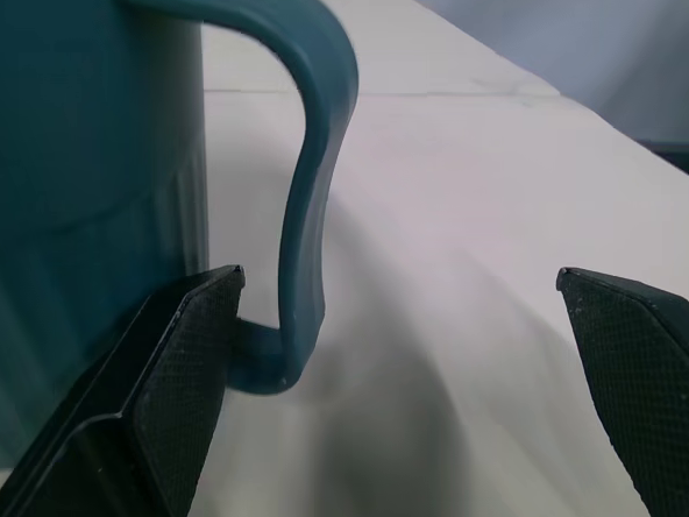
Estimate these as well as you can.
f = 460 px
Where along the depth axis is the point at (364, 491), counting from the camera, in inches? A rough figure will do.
About 4 in
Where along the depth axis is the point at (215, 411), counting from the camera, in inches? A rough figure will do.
About 3 in
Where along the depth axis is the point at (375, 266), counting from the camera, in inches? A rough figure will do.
About 6 in
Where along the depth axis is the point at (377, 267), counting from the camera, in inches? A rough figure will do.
About 6 in
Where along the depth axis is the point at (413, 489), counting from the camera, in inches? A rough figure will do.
About 4 in
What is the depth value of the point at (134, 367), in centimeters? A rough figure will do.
About 6 cm
